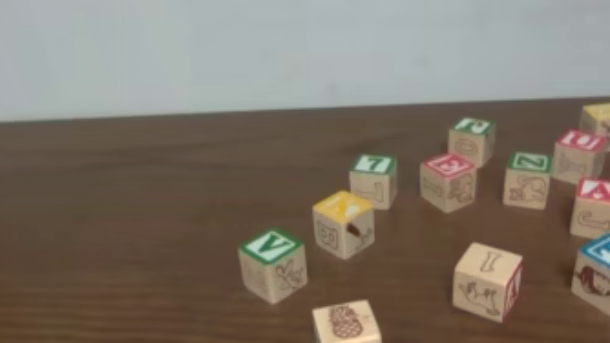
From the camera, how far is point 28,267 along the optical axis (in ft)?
1.381

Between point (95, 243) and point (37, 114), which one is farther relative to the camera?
point (37, 114)

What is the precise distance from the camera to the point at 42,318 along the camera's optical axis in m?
0.371

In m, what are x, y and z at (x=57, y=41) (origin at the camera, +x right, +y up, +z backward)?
(-0.256, 0.134, -0.624)

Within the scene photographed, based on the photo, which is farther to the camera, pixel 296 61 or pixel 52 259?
pixel 296 61

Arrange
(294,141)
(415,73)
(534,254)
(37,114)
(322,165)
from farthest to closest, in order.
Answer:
(37,114) → (415,73) → (294,141) → (322,165) → (534,254)

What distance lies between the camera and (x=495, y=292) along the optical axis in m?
0.320

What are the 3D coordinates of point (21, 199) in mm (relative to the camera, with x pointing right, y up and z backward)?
(-244, -25, -510)

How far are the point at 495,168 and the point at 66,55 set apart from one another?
1.468ft

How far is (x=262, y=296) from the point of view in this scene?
1.207 feet

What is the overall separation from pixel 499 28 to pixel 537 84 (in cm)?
7.2

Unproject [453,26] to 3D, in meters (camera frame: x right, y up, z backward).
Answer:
(0.143, 0.139, -0.577)

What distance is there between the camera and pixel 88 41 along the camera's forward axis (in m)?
0.621

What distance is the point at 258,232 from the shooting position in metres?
0.435

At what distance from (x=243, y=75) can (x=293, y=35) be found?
67mm

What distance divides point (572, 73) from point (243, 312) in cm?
41.8

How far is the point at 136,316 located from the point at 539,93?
446 millimetres

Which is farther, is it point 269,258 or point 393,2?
point 393,2

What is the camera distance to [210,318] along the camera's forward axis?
1.170ft

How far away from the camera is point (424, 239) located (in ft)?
1.334

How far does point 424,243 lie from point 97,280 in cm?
22.4

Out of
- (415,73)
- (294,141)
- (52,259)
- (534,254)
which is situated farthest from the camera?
(415,73)

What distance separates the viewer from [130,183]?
20.43 inches
